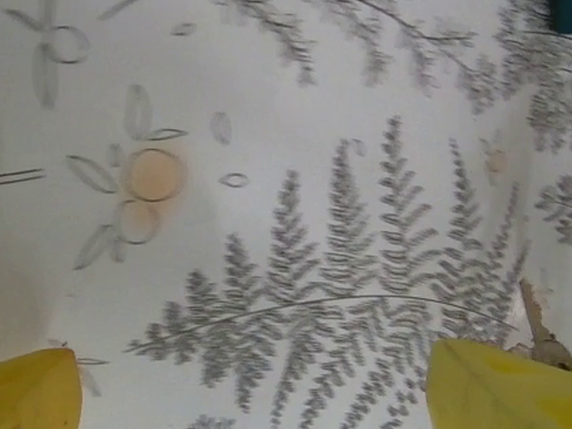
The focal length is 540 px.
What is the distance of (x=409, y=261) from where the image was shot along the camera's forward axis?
6.58 inches

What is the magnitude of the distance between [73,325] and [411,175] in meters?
0.101

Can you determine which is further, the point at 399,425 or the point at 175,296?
the point at 399,425

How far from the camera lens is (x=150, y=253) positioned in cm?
11.1

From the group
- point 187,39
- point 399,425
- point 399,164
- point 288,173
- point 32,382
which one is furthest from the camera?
point 399,425

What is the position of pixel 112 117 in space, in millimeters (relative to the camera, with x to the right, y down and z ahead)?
(-33, -18, 98)

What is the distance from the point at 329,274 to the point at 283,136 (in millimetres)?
42

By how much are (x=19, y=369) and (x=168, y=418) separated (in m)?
0.050

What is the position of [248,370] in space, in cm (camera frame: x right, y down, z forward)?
(-1.0, 3.9, 13.6)

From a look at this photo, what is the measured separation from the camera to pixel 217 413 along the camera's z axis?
0.436 feet

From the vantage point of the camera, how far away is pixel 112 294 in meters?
0.107

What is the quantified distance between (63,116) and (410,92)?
0.312 ft

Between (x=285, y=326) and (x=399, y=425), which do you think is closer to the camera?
(x=285, y=326)

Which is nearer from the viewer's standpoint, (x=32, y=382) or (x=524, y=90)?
(x=32, y=382)

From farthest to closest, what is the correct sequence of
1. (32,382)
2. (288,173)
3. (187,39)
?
(288,173) > (187,39) > (32,382)

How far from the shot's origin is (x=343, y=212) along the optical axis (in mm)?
144

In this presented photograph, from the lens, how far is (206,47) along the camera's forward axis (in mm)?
107

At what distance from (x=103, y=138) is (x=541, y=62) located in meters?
0.158

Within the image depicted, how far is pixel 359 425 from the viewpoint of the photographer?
0.170 meters

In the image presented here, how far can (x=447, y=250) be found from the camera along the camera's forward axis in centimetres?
17.9

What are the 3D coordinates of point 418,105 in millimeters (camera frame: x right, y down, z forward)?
(38, -31, 154)

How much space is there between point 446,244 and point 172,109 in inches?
4.23

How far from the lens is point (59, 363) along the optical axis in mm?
86
